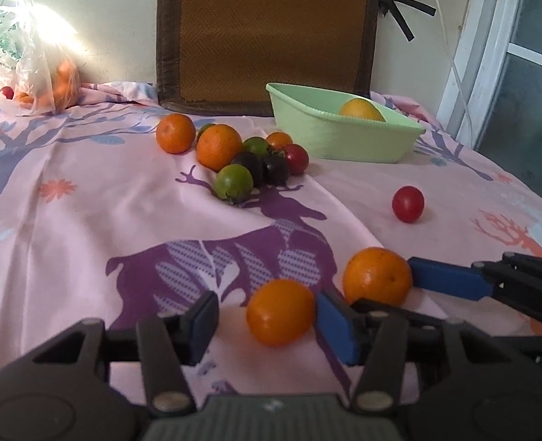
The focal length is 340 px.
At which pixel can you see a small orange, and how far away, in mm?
(281,312), 145 mm

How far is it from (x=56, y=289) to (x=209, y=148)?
170 millimetres

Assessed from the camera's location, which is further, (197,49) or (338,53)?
(338,53)

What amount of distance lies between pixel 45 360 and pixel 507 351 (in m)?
0.118

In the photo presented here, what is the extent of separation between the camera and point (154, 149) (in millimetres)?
316

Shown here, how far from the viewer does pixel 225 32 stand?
0.480 m

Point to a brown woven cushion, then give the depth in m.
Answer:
[269,21], 0.489 m

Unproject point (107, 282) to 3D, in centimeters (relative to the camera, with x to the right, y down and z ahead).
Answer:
(-8.6, 3.2, 16.4)

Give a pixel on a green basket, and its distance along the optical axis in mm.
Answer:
(338, 133), 345 mm

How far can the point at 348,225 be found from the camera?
0.841 feet

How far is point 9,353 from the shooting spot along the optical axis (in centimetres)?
11.4

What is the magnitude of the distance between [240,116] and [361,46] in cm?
28.6

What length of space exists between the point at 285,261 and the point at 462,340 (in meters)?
0.135

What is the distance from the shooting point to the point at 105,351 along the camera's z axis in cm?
8.4

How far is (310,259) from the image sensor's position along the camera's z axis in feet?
0.698

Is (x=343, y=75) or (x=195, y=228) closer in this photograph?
(x=195, y=228)

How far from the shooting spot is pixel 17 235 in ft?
0.569

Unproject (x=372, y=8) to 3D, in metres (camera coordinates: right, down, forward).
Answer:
(0.187, -0.388, 0.524)

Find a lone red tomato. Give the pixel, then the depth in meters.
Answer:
(408, 204), 0.270 meters

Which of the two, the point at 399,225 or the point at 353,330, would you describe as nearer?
the point at 353,330

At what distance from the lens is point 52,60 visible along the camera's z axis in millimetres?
394
